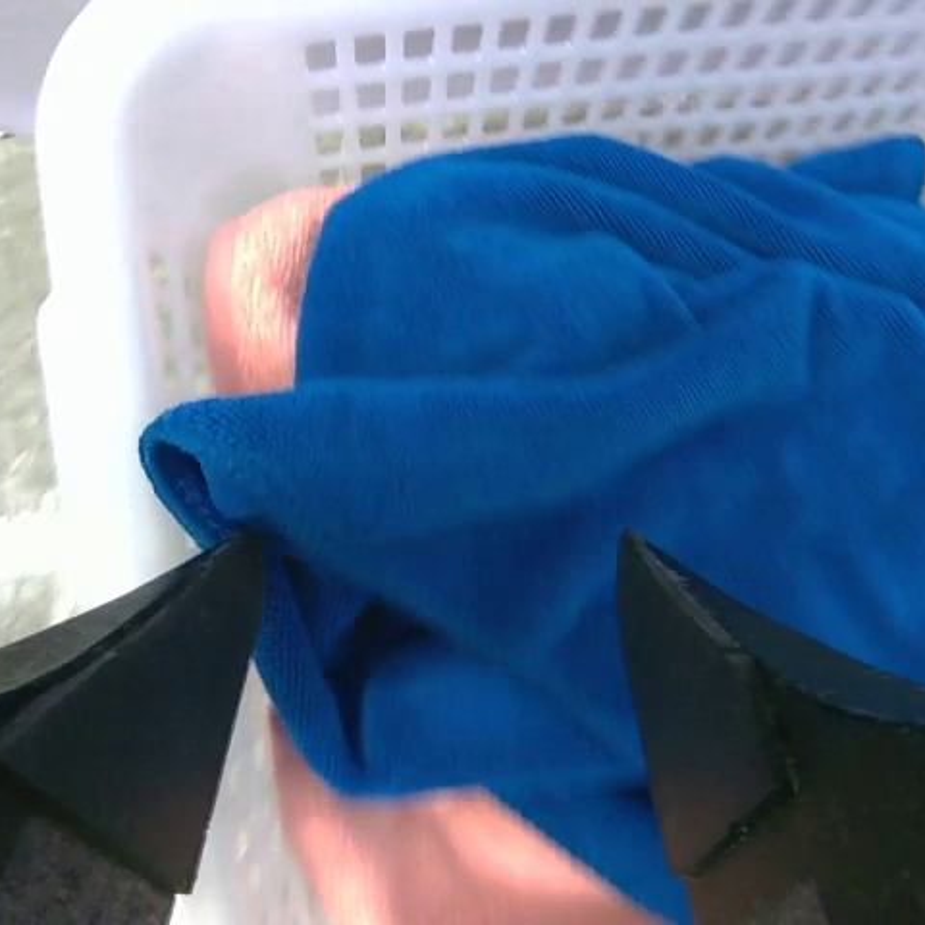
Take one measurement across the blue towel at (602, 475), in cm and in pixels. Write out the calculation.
True size ~ 17.4 cm
Edges: (602, 139), (602, 873)
Size in pixels = 873 - 139 = 734 px
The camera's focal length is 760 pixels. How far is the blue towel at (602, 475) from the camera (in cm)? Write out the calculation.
Distance from the camera = focal length * true size / size in pixels = 760 * 17.4 / 734 = 18.0 cm
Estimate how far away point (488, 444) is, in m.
0.140
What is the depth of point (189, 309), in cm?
15.3
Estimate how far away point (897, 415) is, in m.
0.184
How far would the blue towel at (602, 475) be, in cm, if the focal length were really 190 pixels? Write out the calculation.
Distance from the camera = focal length * true size / size in pixels = 190 * 17.4 / 734 = 4.5 cm
